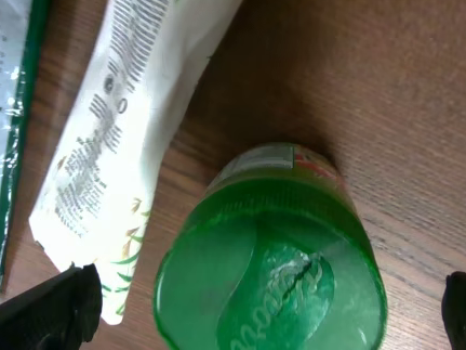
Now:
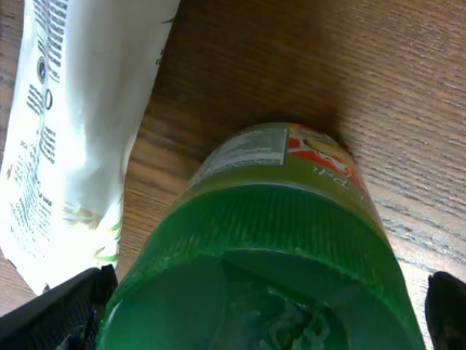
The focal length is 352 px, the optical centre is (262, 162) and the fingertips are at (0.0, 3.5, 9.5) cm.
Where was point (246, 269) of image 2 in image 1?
[271, 226]
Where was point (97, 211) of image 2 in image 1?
[140, 197]
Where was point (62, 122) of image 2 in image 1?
[130, 124]
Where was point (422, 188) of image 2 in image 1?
[394, 205]
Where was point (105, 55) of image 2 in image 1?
[170, 78]
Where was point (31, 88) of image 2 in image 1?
[96, 97]
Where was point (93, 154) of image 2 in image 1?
[147, 151]
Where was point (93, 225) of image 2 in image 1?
[135, 208]
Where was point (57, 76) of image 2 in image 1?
[134, 89]
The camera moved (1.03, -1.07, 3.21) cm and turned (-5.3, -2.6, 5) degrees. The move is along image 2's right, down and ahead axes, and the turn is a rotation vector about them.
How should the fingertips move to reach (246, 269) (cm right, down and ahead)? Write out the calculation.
In image 1: (271, 226)
Lens distortion: small
With the camera's turn undone = (271, 226) rotated by (5.3, 2.6, -5) degrees = (291, 191)
Parallax in y = 191 − 269 = -78 px
Pixels from centre = 191 − 162 = 29 px
Depth = (focal length × move down − pixels from centre × move ahead) / parallax = (352 × (-1.07) − 29 × 3.21) / (-78) = (-376.64 − 93.09) / (-78) = -469.73 / (-78) = 6.0 cm
Right of the camera = (x − centre x) × depth / focal length = (246 − 262) × 6.0 / 352 = -0.3 cm
Down from the camera = (y − centre y) × depth / focal length = (269 − 162) × 6.0 / 352 = 1.8 cm
Offset = (right, down, depth) − fingertips = (-0.3, 1.8, 6.0) − (0.0, 3.5, 9.5) = (-0.3, -1.7, -3.5) cm
Is that point where the fingertips would close? no
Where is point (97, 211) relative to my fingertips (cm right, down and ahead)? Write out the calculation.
In image 1: (140, 197)
Lens distortion: small
With the camera's turn undone = (140, 197) rotated by (5.3, 2.6, -5) degrees = (160, 174)
Parallax in x = 160 − 97 = 63 px
Pixels from centre = 160 − 262 = -102 px
Depth = (focal length × move right − pixels from centre × move ahead) / parallax = (352 × 1.03 − (-102) × 3.21) / 63 = (362.56 − (-327.42)) / 63 = 689.98 / 63 = 11.0 cm
Right of the camera = (x − centre x) × depth / focal length = (97 − 262) × 11.0 / 352 = -5.2 cm
Down from the camera = (y − centre y) × depth / focal length = (211 − 162) × 11.0 / 352 = 1.5 cm
Offset = (right, down, depth) − fingertips = (-5.2, 1.5, 11.0) − (0.0, 3.5, 9.5) = (-5.2, -2.0, 1.5) cm
Is that point where the fingertips would close? no
